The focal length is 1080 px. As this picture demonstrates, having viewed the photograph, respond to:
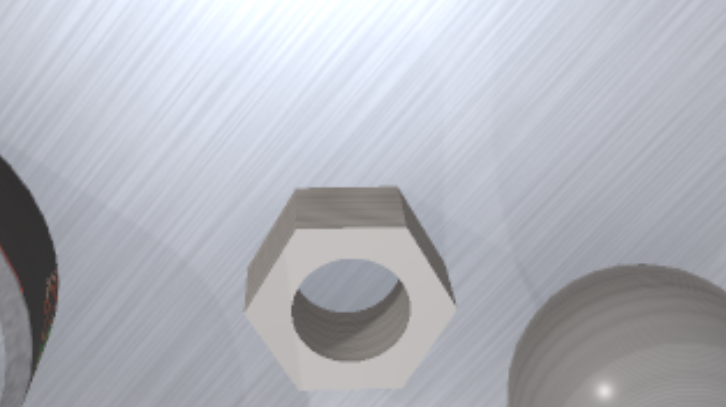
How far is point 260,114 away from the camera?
22.8 cm

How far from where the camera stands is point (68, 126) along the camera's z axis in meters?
0.226

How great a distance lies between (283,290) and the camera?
0.222 metres

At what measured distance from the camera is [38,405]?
255 mm

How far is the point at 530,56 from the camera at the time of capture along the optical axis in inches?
8.89

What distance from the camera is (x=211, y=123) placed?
0.747ft

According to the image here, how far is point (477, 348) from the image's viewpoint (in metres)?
0.255

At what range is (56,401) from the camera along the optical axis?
255 mm

